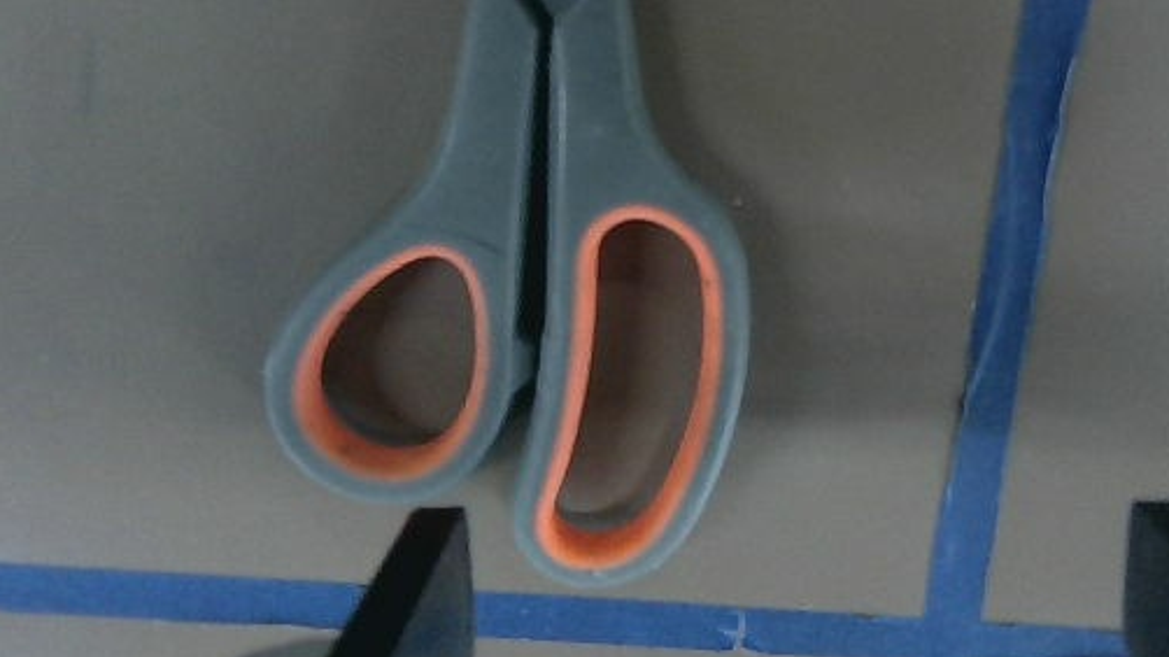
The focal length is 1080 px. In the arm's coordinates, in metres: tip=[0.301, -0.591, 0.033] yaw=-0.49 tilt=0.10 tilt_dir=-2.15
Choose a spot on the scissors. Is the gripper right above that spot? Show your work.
Scissors: pixel (553, 164)
Where the gripper would land: (779, 516)
Offset right in the image ≈ -0.037 m
Offset up in the image ≈ 0.064 m
Image right, in the arm's axes = (cos(yaw), sin(yaw)) = (cos(-0.49), sin(-0.49)) = (0.882, -0.471)
Image up, in the arm's axes = (-sin(yaw), cos(yaw)) = (0.471, 0.882)
Move = offset right · image right + offset up · image up = -0.037 · (0.882, -0.471) + 0.064 · (0.471, 0.882) = (-0.002, 0.074) m
Goal = tip + move = (0.301, -0.591) + (-0.002, 0.074) = (0.299, -0.517) m
Length of the move = √((-0.002)² + 0.074²) = 0.074 m
Lined up (within 0.02 m)? 0.074 ≥ 0.02, so no
